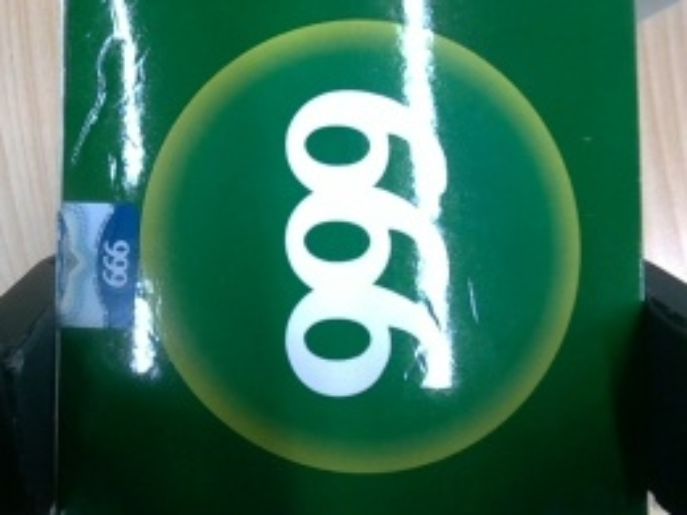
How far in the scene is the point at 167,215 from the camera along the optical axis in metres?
0.059

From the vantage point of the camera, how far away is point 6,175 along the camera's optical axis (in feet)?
0.758

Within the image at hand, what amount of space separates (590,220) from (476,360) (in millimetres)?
20

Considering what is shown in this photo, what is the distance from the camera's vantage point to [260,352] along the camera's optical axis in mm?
60

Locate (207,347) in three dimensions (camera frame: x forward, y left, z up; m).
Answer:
(0.060, 0.014, -0.009)

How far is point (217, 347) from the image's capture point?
60 mm

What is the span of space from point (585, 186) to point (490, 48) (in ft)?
0.061

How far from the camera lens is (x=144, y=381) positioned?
59 mm

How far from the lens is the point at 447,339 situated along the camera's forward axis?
63mm

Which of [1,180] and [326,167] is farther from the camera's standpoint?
[1,180]

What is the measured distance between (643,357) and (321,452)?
1.51 inches

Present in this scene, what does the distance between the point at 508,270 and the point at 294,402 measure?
0.027m

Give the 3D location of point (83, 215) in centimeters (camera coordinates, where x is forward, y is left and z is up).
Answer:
(5.8, 2.8, 0.4)

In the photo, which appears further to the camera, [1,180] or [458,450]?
[1,180]

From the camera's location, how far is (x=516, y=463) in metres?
0.065

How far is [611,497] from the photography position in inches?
2.65

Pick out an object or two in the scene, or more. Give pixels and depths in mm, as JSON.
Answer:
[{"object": "green box", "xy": [352, 244], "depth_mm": 62}]
